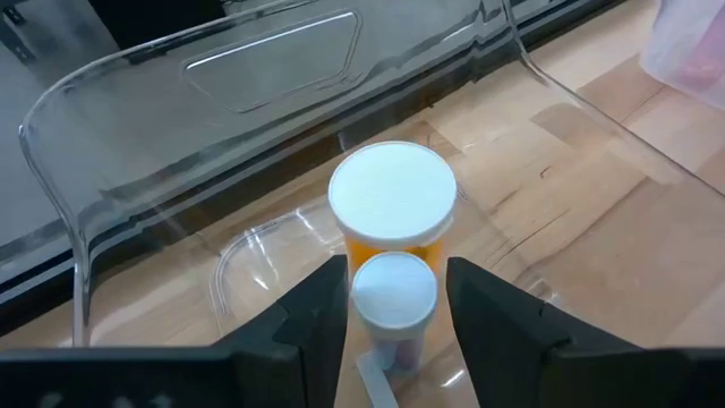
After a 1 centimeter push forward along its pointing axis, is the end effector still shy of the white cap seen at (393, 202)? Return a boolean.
true
